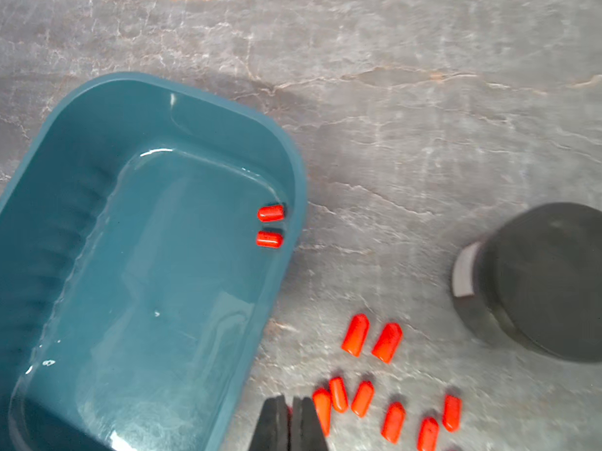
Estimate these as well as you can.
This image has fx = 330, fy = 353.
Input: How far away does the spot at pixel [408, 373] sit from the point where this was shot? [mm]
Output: Roughly 204 mm
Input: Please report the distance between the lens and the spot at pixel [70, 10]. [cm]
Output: Roughly 29.1 cm
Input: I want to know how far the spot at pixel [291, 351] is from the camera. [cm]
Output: Roughly 21.0 cm
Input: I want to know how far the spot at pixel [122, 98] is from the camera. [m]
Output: Roughly 0.207 m
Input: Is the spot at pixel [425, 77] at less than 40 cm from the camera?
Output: Yes
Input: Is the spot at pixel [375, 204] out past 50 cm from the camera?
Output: No
